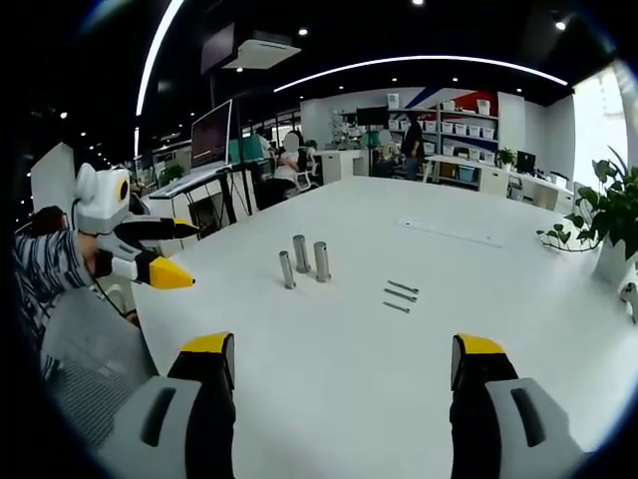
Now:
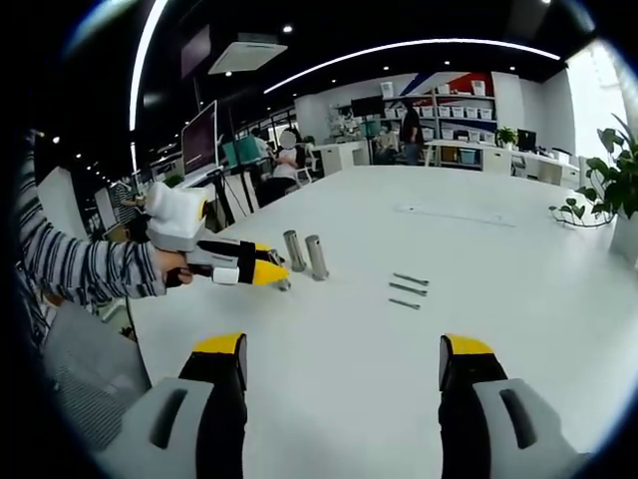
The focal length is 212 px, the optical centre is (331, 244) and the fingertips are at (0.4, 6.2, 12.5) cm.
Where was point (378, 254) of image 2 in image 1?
[375, 263]
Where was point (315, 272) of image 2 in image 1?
[319, 275]
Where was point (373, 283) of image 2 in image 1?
[369, 288]
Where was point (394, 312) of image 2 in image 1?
[387, 316]
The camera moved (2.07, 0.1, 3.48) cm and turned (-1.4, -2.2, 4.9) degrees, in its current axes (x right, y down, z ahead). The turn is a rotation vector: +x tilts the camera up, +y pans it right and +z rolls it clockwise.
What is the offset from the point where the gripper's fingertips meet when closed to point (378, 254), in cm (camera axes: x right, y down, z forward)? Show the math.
Same point in image 1: (375, 263)
Lens distortion: small
Corrected for the turn = (375, 263) rotated by (1.4, 2.2, -4.9) degrees = (385, 254)
Shift in x = 385 - 378 = 7 px, too small to triangulate
Depth ≈ 33.4 cm
Right of the camera ≈ 7.5 cm
Down from the camera ≈ 1.7 cm
Offset = (right, down, depth) - fingertips = (7.5, 1.7, 33.4) - (0.4, 6.2, 12.5) = (7.1, -4.5, 20.9) cm
Would the fingertips close on that exact spot? no
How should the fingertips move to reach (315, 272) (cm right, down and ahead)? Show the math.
Same point in image 1: (319, 275)
Lens distortion: small
Corrected for the turn = (319, 275) rotated by (1.4, 2.2, -4.9) degrees = (330, 270)
Shift in x = 330 - 315 = 15 px
Pixels from centre = 330 - 331 = -1 px
Depth = (focal length * move right - pixels from centre * move ahead) / shift = (212 * 2.07 - (-1) * 3.48) / 15 = (438.84 - (-3.48)) / 15 = 442.32 / 15 = 29.5 cm
Right of the camera = (x - centre x) * depth / focal length = (315 - 331) * 29.5 / 212 = -2.2 cm
Down from the camera = (y - centre y) * depth / focal length = (272 - 244) * 29.5 / 212 = 3.9 cm
Offset = (right, down, depth) - fingertips = (-2.2, 3.9, 29.5) - (0.4, 6.2, 12.5) = (-2.6, -2.3, 17.0) cm
Would the fingertips close on that exact spot? no
